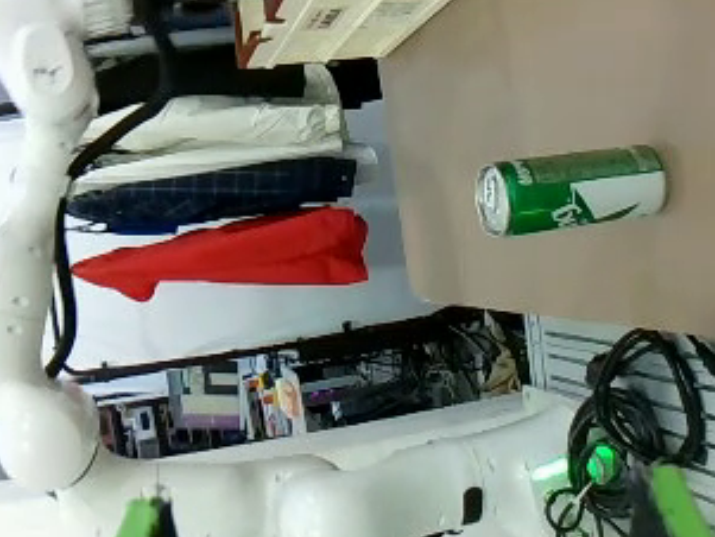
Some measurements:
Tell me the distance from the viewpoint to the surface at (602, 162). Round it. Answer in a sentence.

From the lens, the surface at (602, 162) is about 57 centimetres away.

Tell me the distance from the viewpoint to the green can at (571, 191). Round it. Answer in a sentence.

From the lens, the green can at (571, 191) is about 56 centimetres away.

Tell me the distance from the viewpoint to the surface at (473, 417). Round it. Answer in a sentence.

From the lens, the surface at (473, 417) is about 226 centimetres away.

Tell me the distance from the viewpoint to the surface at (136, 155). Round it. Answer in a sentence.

From the lens, the surface at (136, 155) is about 205 centimetres away.

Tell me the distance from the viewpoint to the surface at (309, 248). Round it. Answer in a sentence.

From the lens, the surface at (309, 248) is about 220 centimetres away.

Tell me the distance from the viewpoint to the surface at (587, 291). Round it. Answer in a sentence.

From the lens, the surface at (587, 291) is about 72 centimetres away.

